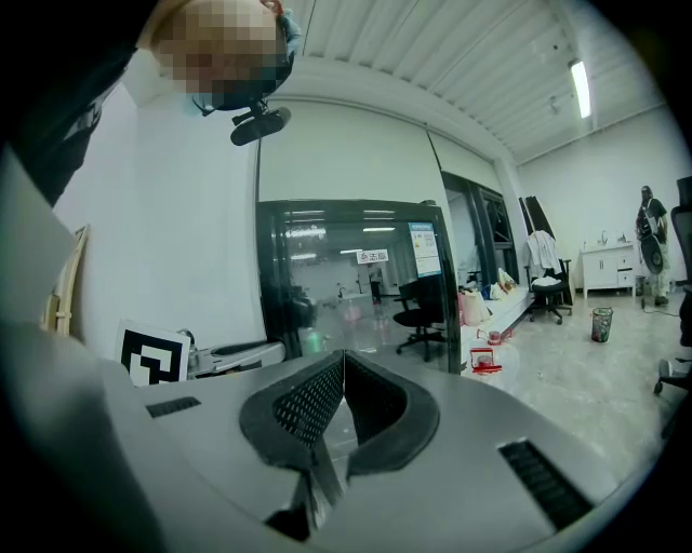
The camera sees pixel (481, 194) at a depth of 187 cm.
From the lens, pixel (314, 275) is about 24 cm away.
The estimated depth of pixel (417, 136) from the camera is 147 cm.
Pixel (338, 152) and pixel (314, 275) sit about 131 cm from each other.
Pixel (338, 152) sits 112 cm from the camera.
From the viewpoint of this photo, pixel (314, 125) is 107 cm away.
